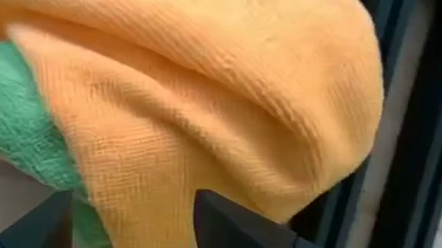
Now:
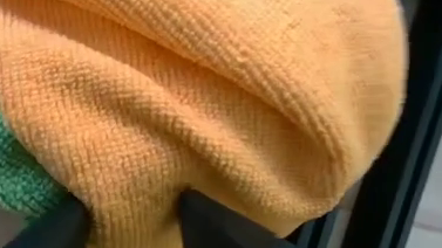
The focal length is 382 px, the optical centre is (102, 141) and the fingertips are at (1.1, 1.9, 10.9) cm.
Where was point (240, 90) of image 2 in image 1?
[229, 90]
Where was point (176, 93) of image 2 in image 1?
[178, 92]
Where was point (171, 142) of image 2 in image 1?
[174, 129]
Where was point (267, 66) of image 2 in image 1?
[247, 70]
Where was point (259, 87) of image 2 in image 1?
[242, 86]
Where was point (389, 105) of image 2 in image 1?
[361, 104]
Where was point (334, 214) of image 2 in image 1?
[352, 215]
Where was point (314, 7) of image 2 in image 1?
[290, 25]
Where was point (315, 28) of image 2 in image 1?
[290, 41]
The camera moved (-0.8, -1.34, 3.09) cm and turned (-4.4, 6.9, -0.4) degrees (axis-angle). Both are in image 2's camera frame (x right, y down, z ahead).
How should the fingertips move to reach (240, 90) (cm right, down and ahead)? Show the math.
Same point in image 1: (229, 90)
Lens distortion: small
With the camera's turn undone = (229, 90) rotated by (4.4, -6.9, 0.4) degrees = (181, 63)
Disparity in x = 181 - 240 = -59 px
Pixels from centre = 181 - 102 = 79 px
Depth = (focal length * move right - pixels from centre * move ahead) / disparity = (382 * (-0.8) - 79 * 3.09) / (-59) = (-305.6 - 244.11) / (-59) = -549.71 / (-59) = 9.3 cm
Right of the camera = (x - centre x) * depth / focal length = (240 - 102) * 9.3 / 382 = 3.4 cm
Down from the camera = (y - centre y) * depth / focal length = (90 - 141) * 9.3 / 382 = -1.2 cm
From the fingertips = (right, down, depth) - fingertips = (3.4, -1.2, 9.3) - (1.1, 1.9, 10.9) = (2.3, -3.1, -1.6) cm
Is that point where the fingertips would close? no
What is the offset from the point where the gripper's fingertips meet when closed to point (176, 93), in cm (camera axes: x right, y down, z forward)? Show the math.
Same point in image 1: (178, 92)
Lens distortion: small
With the camera's turn undone = (178, 92) rotated by (4.4, -6.9, 0.4) degrees = (132, 63)
Disparity in x = 132 - 176 = -44 px
Pixels from centre = 132 - 102 = 30 px
Depth = (focal length * move right - pixels from centre * move ahead) / disparity = (382 * (-0.8) - 30 * 3.09) / (-44) = (-305.6 - 92.7) / (-44) = -398.3 / (-44) = 9.1 cm
Right of the camera = (x - centre x) * depth / focal length = (176 - 102) * 9.1 / 382 = 1.8 cm
Down from the camera = (y - centre y) * depth / focal length = (93 - 141) * 9.1 / 382 = -1.1 cm
From the fingertips = (right, down, depth) - fingertips = (1.8, -1.1, 9.1) - (1.1, 1.9, 10.9) = (0.7, -3.0, -1.8) cm
Is that point where the fingertips would close? no
